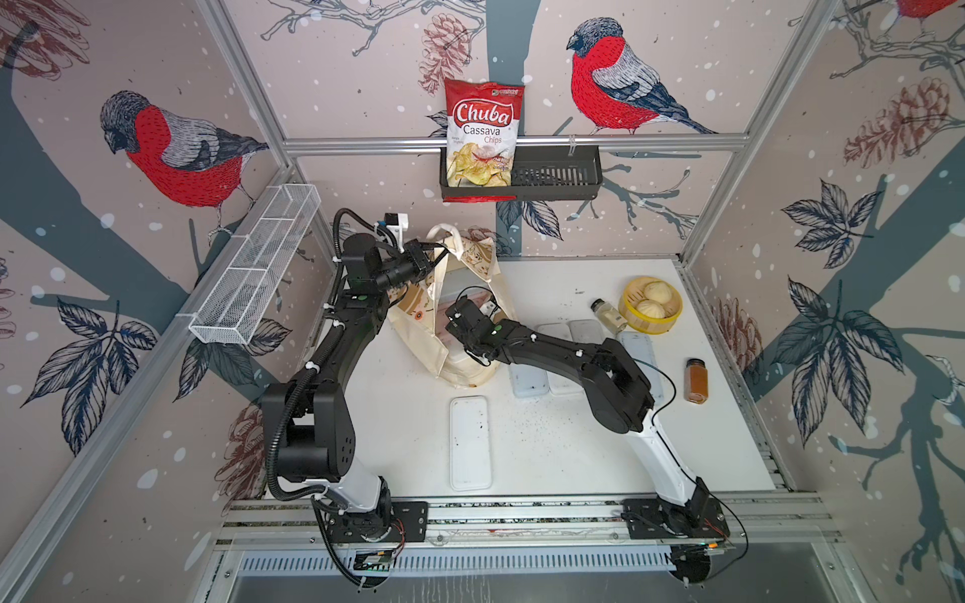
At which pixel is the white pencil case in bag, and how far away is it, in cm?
(469, 415), 86.8 cm
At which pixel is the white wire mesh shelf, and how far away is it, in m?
(279, 231), 0.871 m
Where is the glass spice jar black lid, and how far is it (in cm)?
(607, 315), 104.1 cm
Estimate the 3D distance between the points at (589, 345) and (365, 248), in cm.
41.8
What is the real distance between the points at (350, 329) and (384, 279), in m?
0.156
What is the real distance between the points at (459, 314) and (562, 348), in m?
0.229
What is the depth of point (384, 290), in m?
0.679
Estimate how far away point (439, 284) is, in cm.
79.6
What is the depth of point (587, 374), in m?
0.559
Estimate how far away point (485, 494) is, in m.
0.775
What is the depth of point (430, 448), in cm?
84.8
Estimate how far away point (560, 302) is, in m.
1.116
